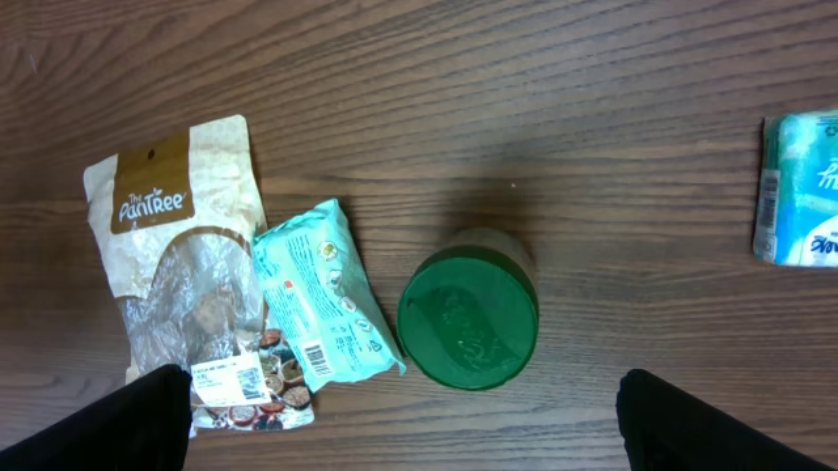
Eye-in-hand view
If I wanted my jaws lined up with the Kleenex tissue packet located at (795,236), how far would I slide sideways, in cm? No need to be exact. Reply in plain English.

The lateral shift required before the jaws line up with the Kleenex tissue packet located at (795,236) is 18 centimetres to the right.

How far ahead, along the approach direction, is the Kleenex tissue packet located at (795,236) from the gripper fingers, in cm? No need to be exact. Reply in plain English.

Depth-wise, along the approach, the Kleenex tissue packet located at (795,236) lies in front of the fingers by 12 centimetres.

